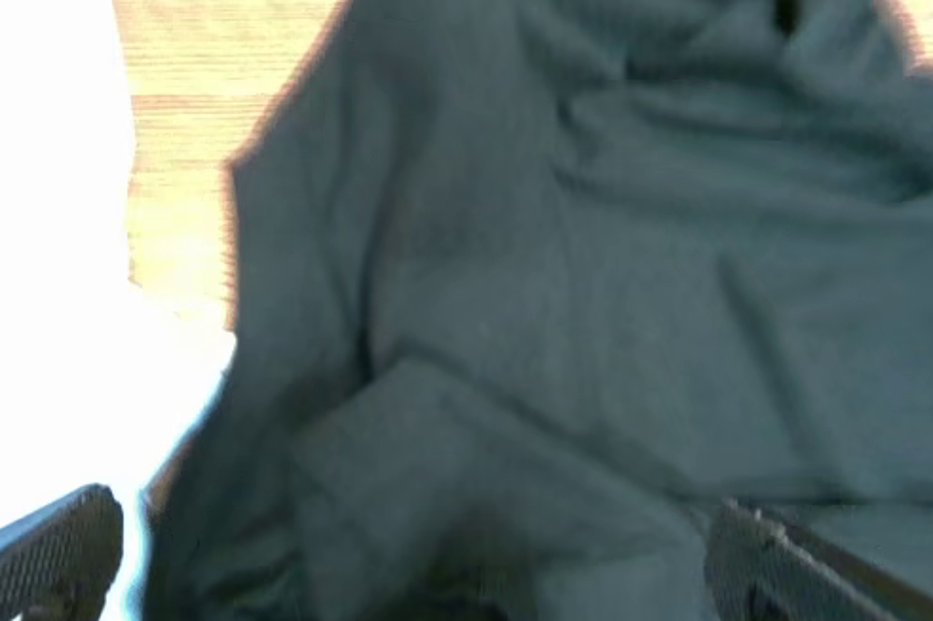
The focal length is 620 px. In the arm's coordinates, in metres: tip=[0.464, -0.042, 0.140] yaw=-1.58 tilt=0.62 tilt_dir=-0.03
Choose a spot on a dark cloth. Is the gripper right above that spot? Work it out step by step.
Dark cloth: at (633, 226)
Going straight down, the gripper lands at: (407, 449)
Error right in the image: about 0.090 m
Error up in the image: about 0.090 m
Image right, in the arm's axes = (cos(yaw), sin(yaw)) = (cos(-1.58), sin(-1.58)) = (-0.009, -1.000)
Image up, in the arm's axes = (-sin(yaw), cos(yaw)) = (1.000, -0.009)
Move = error right * image right + error up * image up = 0.090 * (-0.009, -1.000) + 0.090 * (1.000, -0.009) = (0.089, -0.091) m
Goal = tip + move = (0.464, -0.042) + (0.089, -0.091) = (0.553, -0.133) m
Distance to move = sqrt(0.089^2 + (-0.091)^2) = 0.127 m
Lined up (within 0.02 m)? 0.127 >= 0.02, so no
